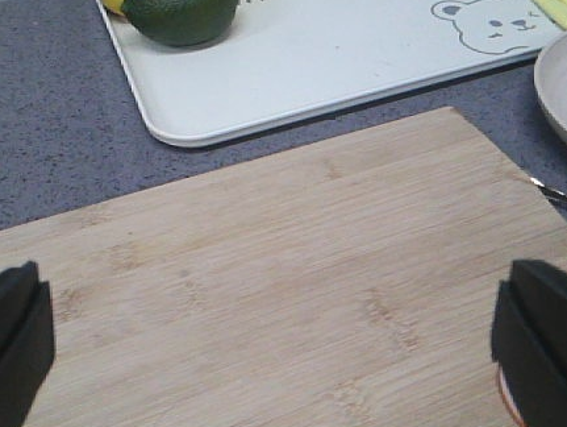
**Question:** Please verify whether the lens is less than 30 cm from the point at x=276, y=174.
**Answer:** no

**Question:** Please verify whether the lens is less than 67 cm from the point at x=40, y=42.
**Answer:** yes

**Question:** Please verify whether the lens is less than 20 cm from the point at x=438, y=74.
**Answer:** no

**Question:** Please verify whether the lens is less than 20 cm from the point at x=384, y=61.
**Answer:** no

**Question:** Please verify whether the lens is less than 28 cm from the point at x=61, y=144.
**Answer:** no

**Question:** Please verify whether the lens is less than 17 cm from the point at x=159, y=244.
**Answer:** no

